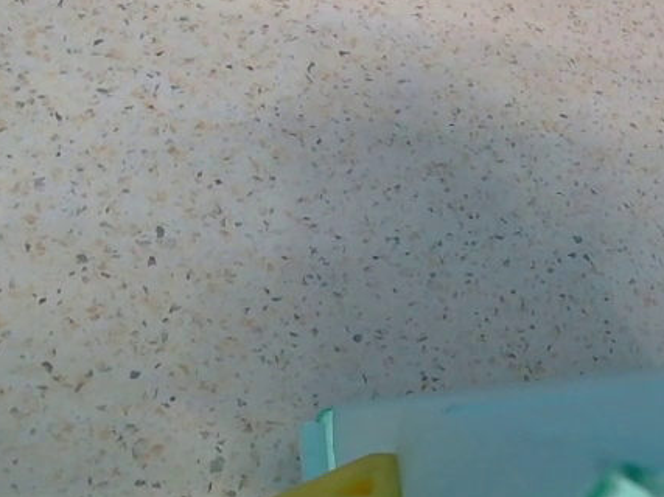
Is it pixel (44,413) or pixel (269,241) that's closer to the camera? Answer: pixel (44,413)
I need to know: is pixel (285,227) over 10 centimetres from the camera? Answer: Yes.
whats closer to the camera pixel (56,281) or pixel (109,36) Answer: pixel (56,281)
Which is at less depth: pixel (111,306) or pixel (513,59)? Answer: pixel (111,306)
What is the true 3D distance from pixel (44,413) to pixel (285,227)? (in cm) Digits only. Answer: 10.0
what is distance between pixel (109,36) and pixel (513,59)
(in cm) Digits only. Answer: 18.7
